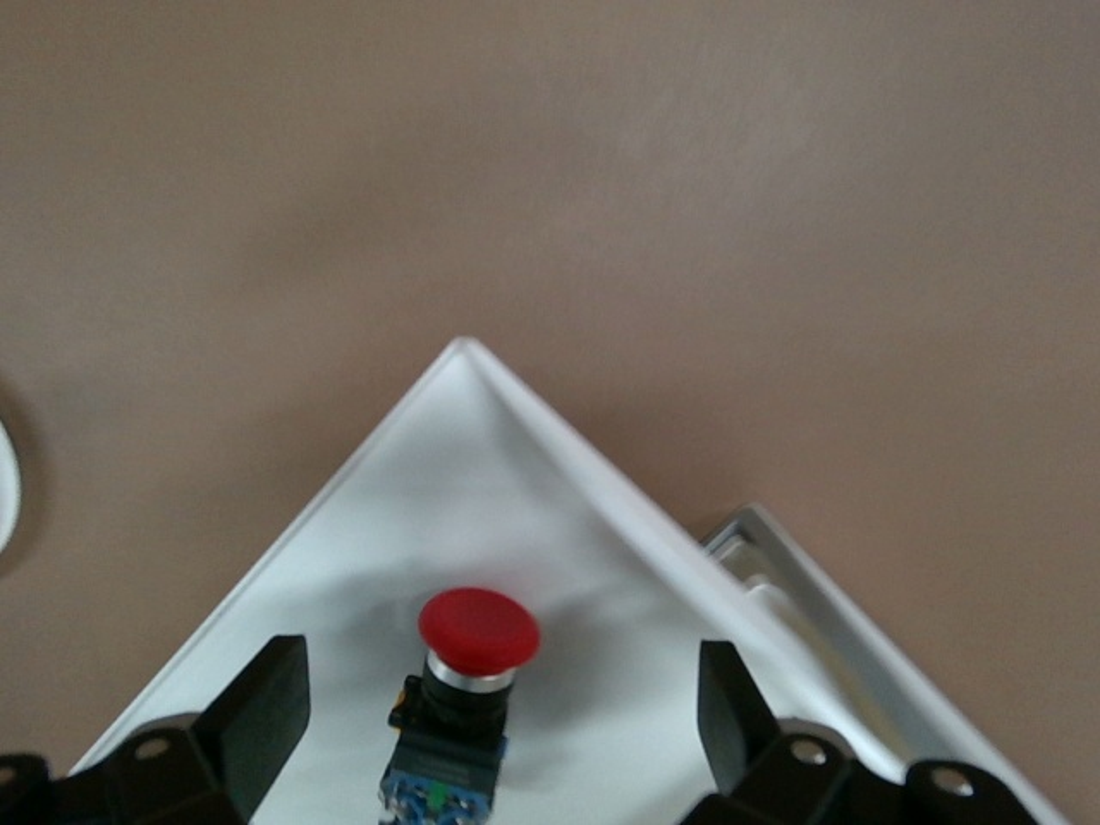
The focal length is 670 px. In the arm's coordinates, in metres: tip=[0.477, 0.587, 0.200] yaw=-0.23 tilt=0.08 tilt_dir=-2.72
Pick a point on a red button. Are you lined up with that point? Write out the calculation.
Red button: at (478, 628)
Where the gripper would land: (530, 567)
Offset right in the image ≈ -0.016 m
Offset up in the image ≈ -0.012 m
Image right, in the arm's axes = (cos(yaw), sin(yaw)) = (cos(-0.23), sin(-0.23)) = (0.974, -0.228)
Image up, in the arm's axes = (-sin(yaw), cos(yaw)) = (0.228, 0.974)
Move = offset right × image right + offset up × image up = -0.016 × (0.974, -0.228) + (-0.012) × (0.228, 0.974) = (-0.018, -0.008) m
Target = tip + move = (0.477, 0.587) + (-0.018, -0.008) = (0.459, 0.579) m
Distance to move = √((-0.018)² + (-0.008)²) = 0.01970 m
Lined up (within 0.02 m)? 0.01970 < 0.02, so yes
